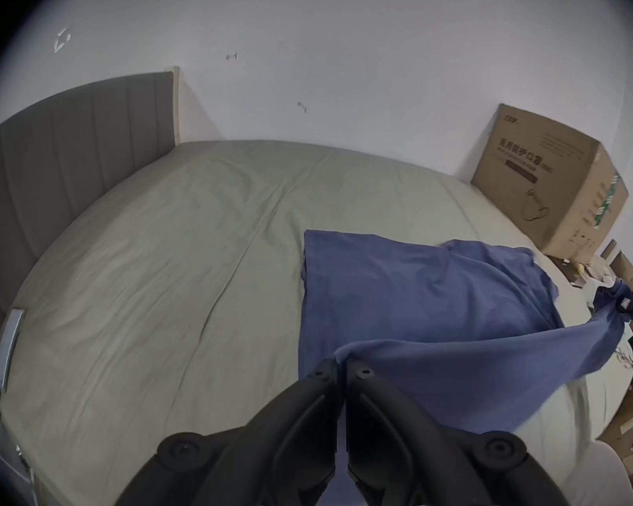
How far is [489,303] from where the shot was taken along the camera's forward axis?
0.282m

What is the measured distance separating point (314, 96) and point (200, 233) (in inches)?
30.20

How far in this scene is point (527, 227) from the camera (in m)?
0.606

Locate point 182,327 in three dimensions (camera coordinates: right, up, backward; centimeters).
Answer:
(-16.0, -8.3, -22.4)

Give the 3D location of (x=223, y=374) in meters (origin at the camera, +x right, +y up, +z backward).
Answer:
(-0.097, -0.120, -0.192)

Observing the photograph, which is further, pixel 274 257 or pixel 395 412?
pixel 274 257

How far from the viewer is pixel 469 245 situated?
399 millimetres

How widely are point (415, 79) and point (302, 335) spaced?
1.045 metres

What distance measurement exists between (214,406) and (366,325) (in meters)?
0.189

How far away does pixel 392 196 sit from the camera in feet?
1.887

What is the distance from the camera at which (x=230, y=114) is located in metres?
0.819

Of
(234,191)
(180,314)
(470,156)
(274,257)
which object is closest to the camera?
(180,314)

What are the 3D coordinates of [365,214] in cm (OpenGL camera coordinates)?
(10.4, 8.4, -46.8)

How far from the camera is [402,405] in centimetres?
6.1

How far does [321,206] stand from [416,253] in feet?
0.720

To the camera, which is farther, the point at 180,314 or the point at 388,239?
the point at 388,239

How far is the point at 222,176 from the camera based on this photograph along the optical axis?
554 millimetres

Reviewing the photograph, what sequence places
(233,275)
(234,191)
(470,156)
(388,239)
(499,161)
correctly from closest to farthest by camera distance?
1. (233,275)
2. (388,239)
3. (234,191)
4. (499,161)
5. (470,156)

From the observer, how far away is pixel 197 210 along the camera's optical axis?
41.4cm

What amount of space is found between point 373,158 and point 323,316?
2.702 feet

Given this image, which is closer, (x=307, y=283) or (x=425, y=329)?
(x=425, y=329)

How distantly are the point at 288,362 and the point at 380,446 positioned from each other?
169 mm

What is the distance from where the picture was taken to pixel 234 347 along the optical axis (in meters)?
0.217
